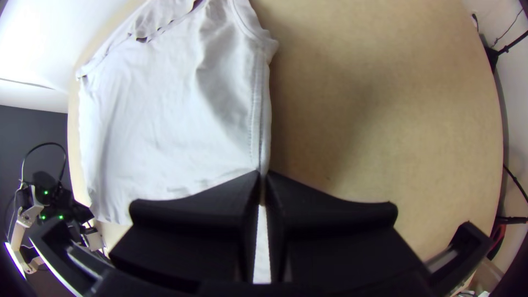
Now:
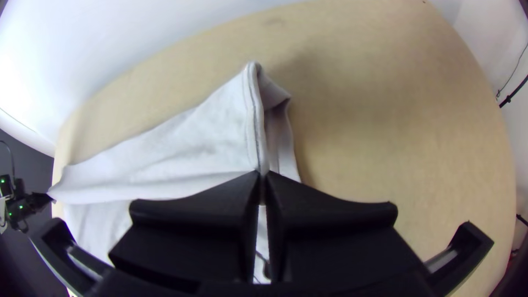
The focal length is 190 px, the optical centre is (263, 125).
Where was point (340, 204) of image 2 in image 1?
on the gripper
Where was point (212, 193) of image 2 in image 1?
on the gripper
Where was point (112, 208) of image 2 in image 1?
[130, 76]
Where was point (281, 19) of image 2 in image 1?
out of view
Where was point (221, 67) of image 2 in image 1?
out of view
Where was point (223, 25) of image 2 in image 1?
out of view
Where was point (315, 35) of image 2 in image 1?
out of view
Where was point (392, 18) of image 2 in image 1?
out of view
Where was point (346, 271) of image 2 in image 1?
on the gripper
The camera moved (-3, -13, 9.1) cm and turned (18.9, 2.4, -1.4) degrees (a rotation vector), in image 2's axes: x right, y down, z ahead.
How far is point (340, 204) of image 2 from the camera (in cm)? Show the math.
In image 1: it moves with the camera, so can't triangulate
Estimated depth ≈ 4.9 cm
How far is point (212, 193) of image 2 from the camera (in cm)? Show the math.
In image 1: it moves with the camera, so can't triangulate
Estimated depth ≈ 6.2 cm
